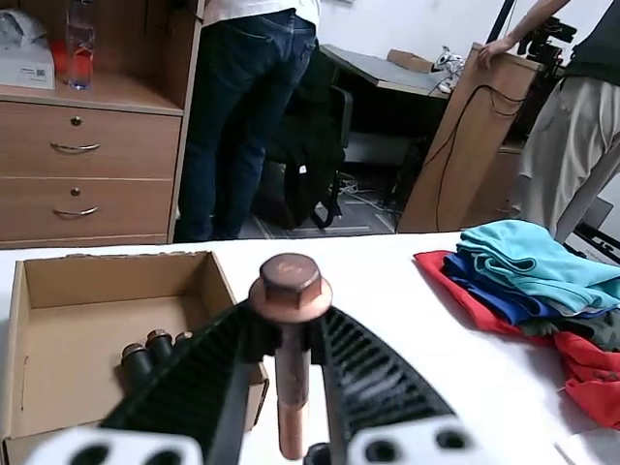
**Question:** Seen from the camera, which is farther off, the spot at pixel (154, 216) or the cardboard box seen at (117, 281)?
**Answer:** spot at pixel (154, 216)

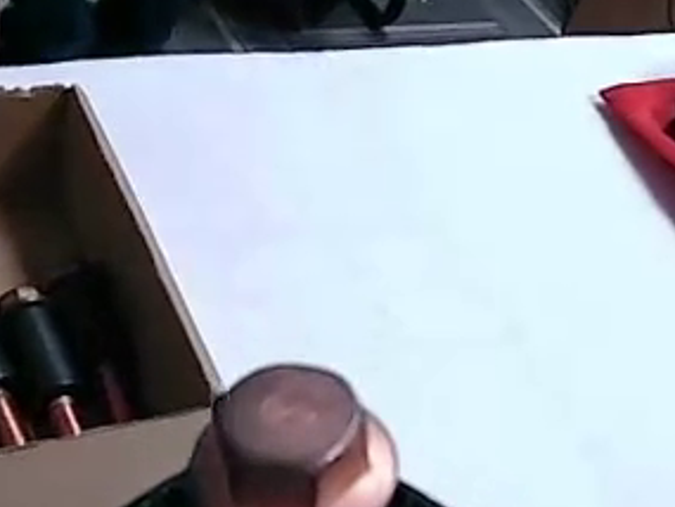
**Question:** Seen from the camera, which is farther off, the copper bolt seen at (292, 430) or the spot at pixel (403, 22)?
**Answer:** spot at pixel (403, 22)

